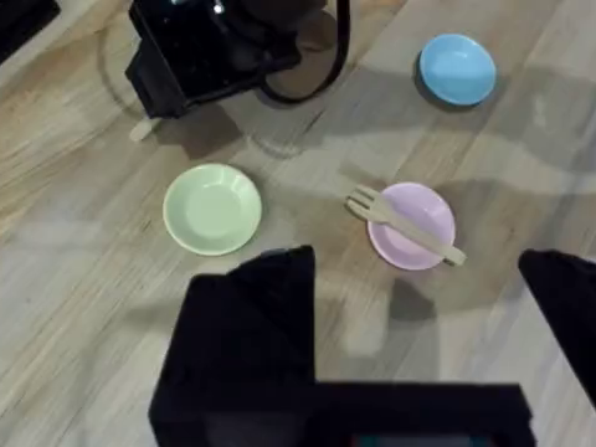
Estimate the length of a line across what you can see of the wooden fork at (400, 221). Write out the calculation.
Actual size ≈ 11.1 cm
Opposite edges: (350, 195), (464, 255)
Size in the image = √((464 - 350)² + (255 - 195)²) = 129 px
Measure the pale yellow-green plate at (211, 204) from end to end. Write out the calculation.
Actual size ≈ 7.9 cm
Opposite edges: (163, 209), (261, 209)
Size in the image = 261 - 163 = 98 px
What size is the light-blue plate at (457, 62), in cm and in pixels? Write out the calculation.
Actual size ≈ 7.8 cm
Opposite edges: (429, 41), (485, 97)
Size in the image = √((485 - 429)² + (97 - 41)²) = 79 px
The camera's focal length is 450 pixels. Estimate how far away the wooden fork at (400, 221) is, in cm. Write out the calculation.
Depth = focal length · actual size / size in the image = 450 · 11.1 / 129 = 38.7 cm
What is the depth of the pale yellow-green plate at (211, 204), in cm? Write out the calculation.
Depth = focal length · actual size / size in the image = 450 · 7.9 / 98 = 36.3 cm
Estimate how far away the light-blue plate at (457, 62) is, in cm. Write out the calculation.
Depth = focal length · actual size / size in the image = 450 · 7.8 / 79 = 44.4 cm
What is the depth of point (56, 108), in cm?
38.7
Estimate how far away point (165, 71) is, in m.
0.283
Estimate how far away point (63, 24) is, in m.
0.408
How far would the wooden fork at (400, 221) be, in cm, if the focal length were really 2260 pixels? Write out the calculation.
Depth = focal length · actual size / size in the image = 2260 · 11.1 / 129 = 194.5 cm
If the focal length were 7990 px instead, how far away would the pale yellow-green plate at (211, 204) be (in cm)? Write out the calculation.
Depth = focal length · actual size / size in the image = 7990 · 7.9 / 98 = 644.1 cm
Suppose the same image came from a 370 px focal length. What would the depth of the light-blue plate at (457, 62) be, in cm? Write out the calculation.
Depth = focal length · actual size / size in the image = 370 · 7.8 / 79 = 36.5 cm
